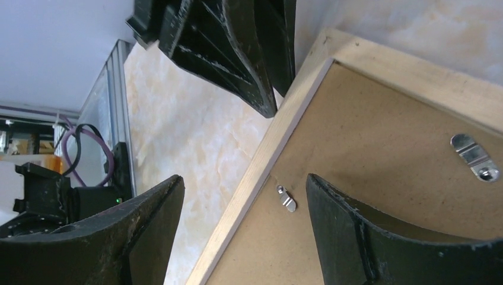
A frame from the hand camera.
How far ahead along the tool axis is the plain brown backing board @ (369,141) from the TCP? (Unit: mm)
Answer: Around 12 mm
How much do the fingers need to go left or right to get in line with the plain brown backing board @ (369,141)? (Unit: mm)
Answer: 69 mm to the right
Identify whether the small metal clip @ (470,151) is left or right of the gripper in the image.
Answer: Right
